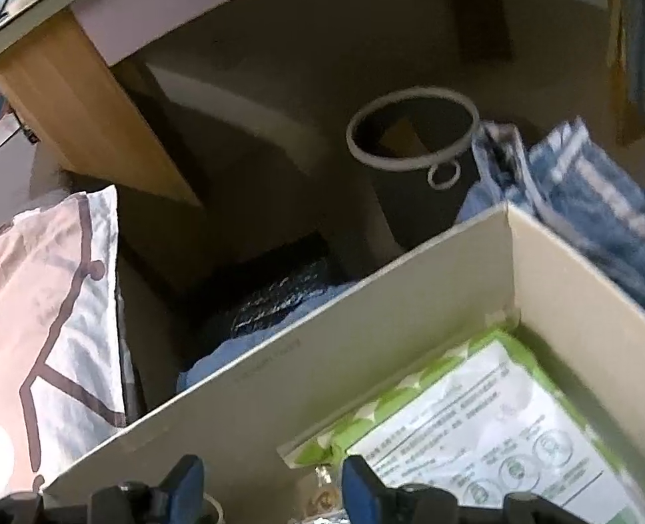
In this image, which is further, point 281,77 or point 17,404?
point 281,77

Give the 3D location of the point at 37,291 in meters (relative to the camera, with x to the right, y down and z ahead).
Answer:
(-0.256, 0.019, 0.392)

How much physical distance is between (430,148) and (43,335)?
33.79 inches

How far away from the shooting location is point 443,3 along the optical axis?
1383mm

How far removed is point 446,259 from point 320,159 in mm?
1198

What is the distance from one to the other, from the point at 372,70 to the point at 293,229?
606 millimetres

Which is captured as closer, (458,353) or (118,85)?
(458,353)

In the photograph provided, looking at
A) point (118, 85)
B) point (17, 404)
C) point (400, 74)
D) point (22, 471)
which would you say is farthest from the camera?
point (400, 74)

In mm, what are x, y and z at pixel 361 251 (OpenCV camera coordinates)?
(86, -25, 1093)

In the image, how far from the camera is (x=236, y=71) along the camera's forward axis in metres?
1.294

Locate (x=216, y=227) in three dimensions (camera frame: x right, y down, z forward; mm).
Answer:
(-167, -57, 776)

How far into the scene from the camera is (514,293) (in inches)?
10.05

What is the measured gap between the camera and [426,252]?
21.7 centimetres

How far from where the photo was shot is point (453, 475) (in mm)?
193

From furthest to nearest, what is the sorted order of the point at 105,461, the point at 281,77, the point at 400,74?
the point at 400,74
the point at 281,77
the point at 105,461

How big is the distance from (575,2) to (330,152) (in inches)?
51.81

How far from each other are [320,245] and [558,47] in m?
1.260

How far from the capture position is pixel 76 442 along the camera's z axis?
0.275m

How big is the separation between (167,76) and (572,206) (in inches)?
46.82

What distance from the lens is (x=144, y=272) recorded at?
0.732 m

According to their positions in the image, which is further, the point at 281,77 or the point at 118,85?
the point at 281,77

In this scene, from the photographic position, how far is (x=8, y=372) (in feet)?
1.103

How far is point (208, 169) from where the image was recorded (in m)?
1.420
